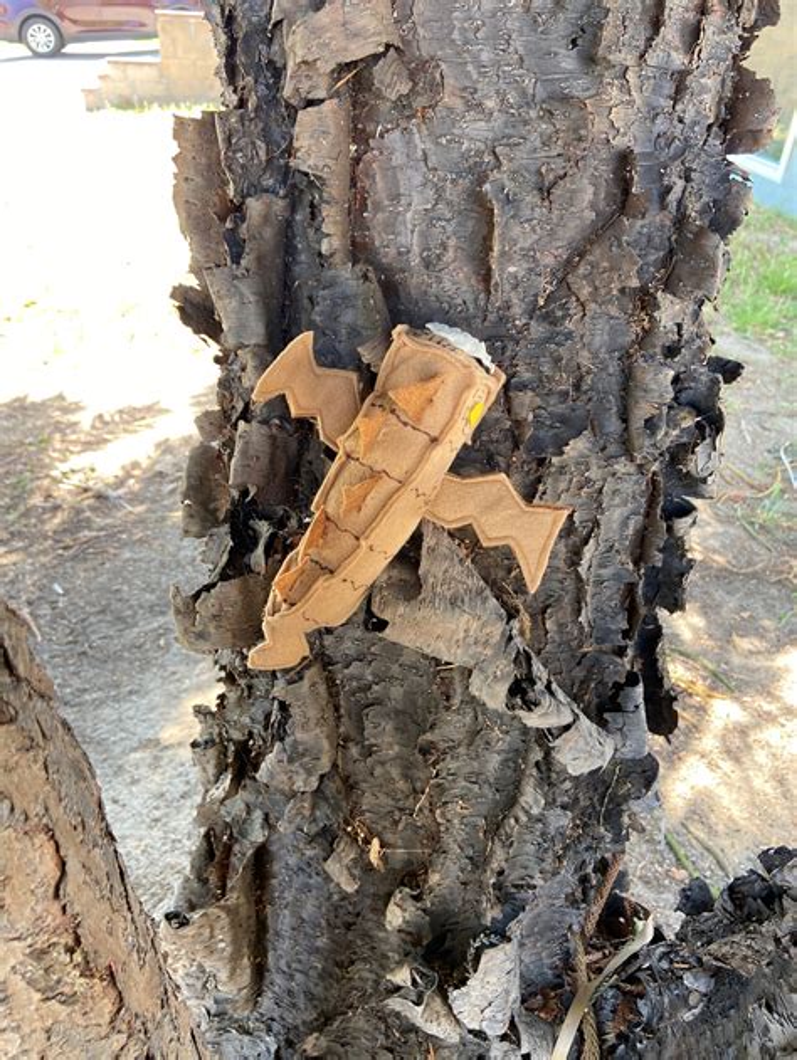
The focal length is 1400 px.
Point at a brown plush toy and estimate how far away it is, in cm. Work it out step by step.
Pixel: (390, 479)
Opposite edges: (283, 667), (468, 338)
Apparent size = sqrt((468 - 283)^2 + (667 - 338)^2) = 377 px
Physical size ≈ 17.9 cm
Depth = focal length * physical size / apparent size = 1400 * 17.9 / 377 = 66.5 cm
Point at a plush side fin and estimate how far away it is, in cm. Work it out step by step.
Pixel: (501, 519)
Opposite edges: (441, 486), (552, 548)
Apparent size = sqrt((552 - 441)^2 + (548 - 486)^2) = 127 px
Physical size ≈ 6.2 cm
Depth = focal length * physical size / apparent size = 1400 * 6.2 / 127 = 68.3 cm
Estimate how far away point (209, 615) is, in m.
0.75
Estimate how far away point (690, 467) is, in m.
0.74
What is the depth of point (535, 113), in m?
0.64
